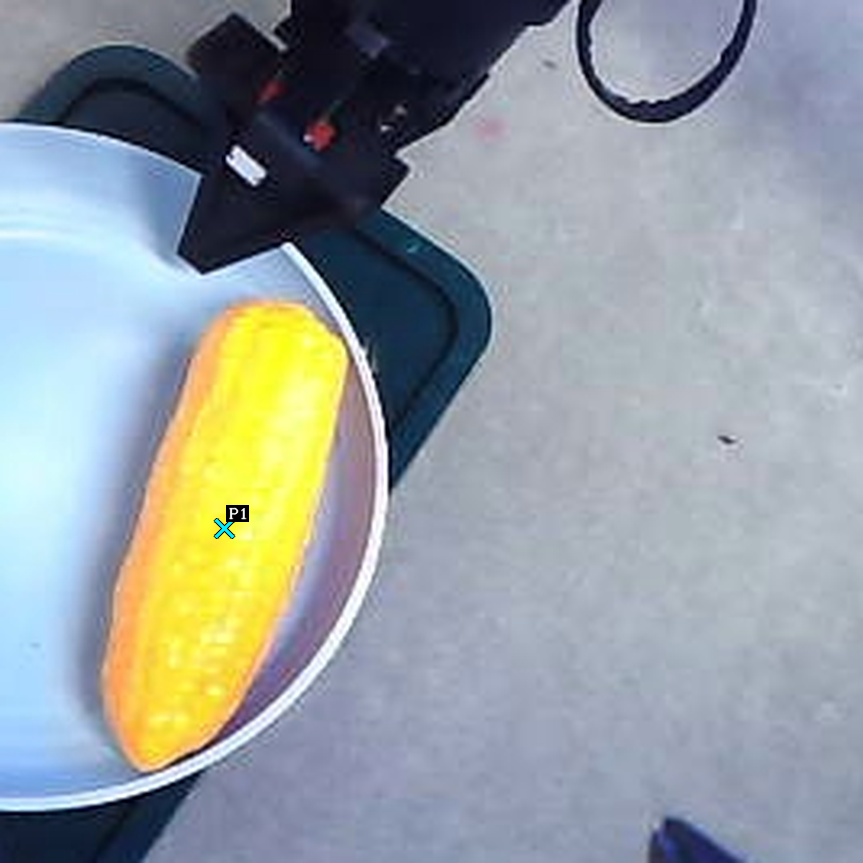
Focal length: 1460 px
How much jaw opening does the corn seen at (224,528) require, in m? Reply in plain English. Just about 0.047 metres.
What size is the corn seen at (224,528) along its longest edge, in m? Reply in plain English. I'd guess 0.139 metres.
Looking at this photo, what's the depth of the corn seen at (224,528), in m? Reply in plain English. 0.398 metres from the camera.
